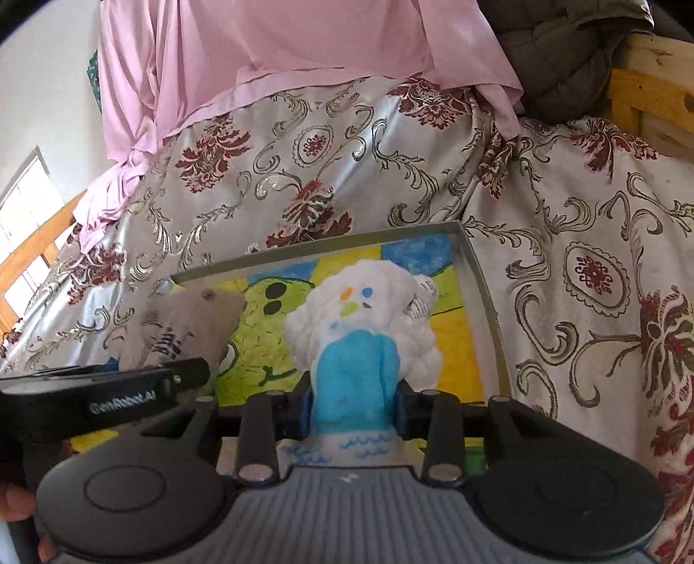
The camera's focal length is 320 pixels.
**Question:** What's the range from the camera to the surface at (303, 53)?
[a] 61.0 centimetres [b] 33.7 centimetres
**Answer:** [a] 61.0 centimetres

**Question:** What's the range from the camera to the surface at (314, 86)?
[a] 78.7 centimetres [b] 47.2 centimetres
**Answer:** [b] 47.2 centimetres

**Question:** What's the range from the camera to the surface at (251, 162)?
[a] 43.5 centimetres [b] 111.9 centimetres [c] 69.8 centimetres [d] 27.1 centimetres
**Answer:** [a] 43.5 centimetres

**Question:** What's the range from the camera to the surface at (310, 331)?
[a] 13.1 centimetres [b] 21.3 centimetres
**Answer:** [a] 13.1 centimetres

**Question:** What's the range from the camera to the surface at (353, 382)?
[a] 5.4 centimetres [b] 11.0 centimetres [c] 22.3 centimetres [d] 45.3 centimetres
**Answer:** [b] 11.0 centimetres

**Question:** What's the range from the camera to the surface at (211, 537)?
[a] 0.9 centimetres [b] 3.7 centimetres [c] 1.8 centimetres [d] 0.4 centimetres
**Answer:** [b] 3.7 centimetres

